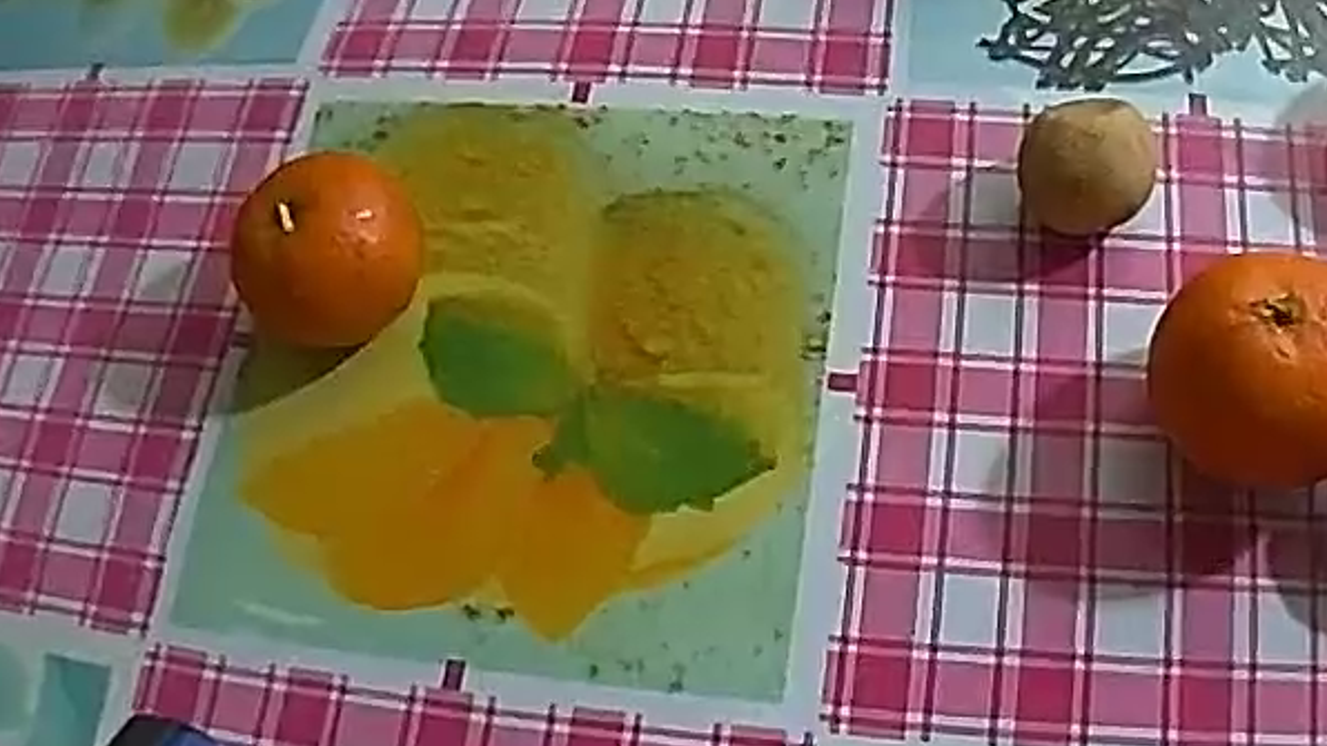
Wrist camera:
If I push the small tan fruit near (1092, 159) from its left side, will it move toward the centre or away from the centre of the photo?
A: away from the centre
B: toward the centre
A: away from the centre
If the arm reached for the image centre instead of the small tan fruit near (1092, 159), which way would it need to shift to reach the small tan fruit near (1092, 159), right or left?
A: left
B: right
B: right
